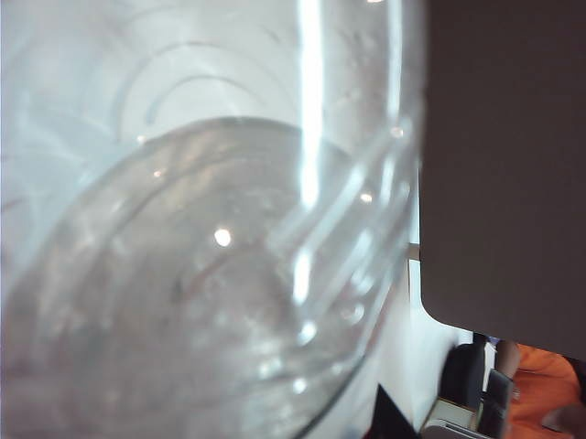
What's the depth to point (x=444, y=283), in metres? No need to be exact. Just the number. 0.55
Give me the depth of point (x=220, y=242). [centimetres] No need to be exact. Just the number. 28
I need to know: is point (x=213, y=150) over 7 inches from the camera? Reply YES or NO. YES.
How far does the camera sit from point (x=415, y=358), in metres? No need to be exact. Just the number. 0.68
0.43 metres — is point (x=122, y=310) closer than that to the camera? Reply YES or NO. YES.
